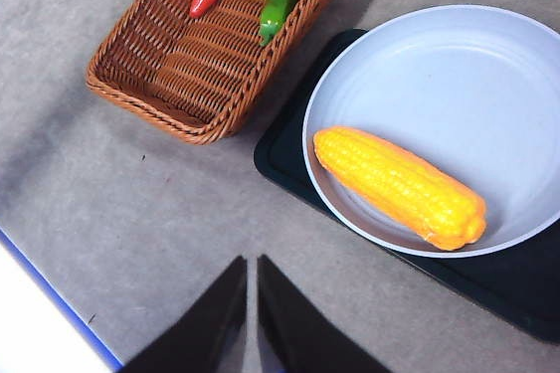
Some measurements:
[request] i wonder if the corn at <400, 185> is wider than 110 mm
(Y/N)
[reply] N
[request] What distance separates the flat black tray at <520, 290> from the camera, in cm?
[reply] Approx. 28.0 cm
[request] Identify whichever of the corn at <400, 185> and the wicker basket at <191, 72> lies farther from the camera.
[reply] The wicker basket
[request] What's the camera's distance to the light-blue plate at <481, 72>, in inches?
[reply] Approx. 13.5 in
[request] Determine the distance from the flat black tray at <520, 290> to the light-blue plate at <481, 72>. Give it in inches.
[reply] Approx. 6.4 in
